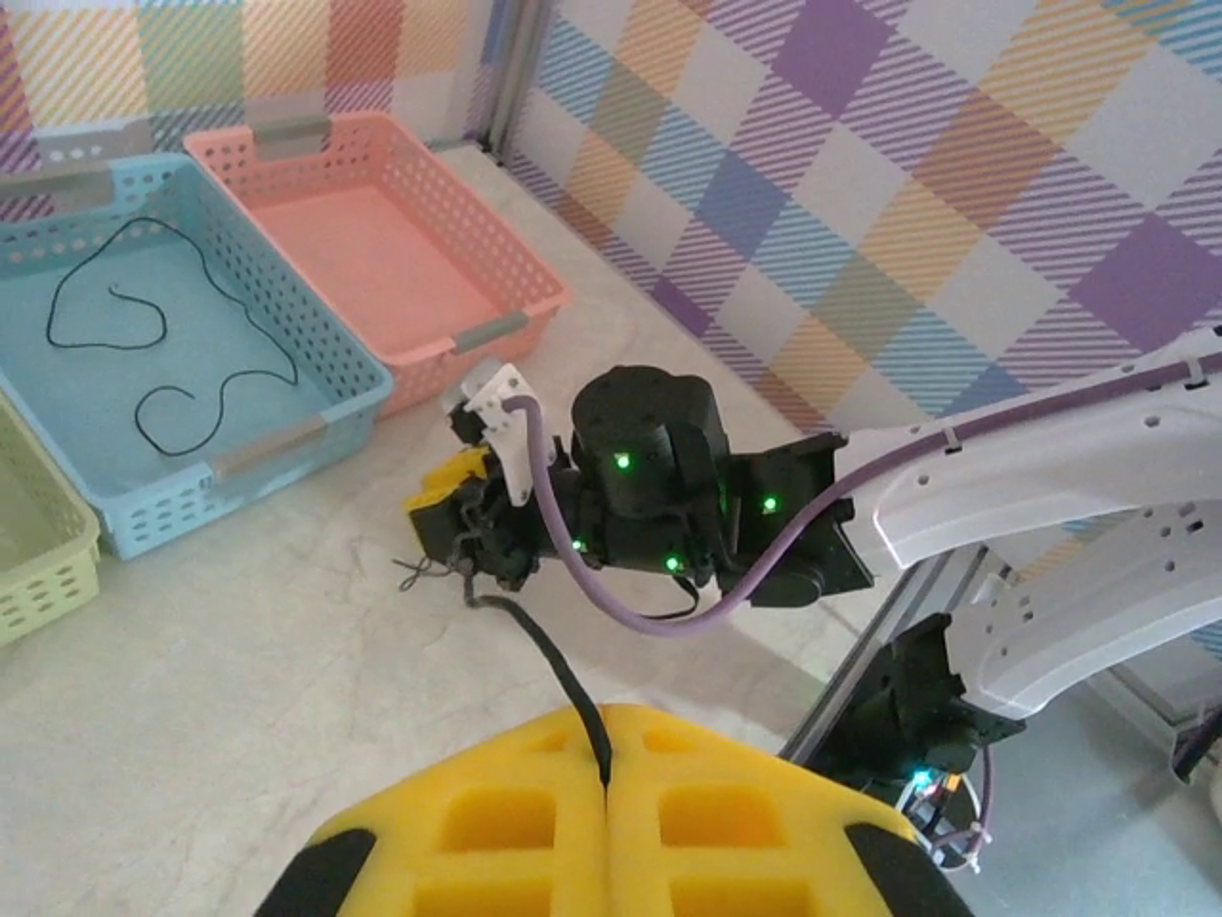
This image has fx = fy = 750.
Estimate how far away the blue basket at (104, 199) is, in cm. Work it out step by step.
True size ≈ 29.2 cm
Edge pixels: (52, 171), (270, 491)
Size in the image = √((270 − 52)² + (491 − 171)²) = 387 px
Distance from the camera = focal length × true size ÷ size in the image = 750 × 29.2 ÷ 387 = 56.6 cm
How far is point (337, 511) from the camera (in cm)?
56.1
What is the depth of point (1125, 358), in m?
0.648
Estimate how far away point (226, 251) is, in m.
0.626
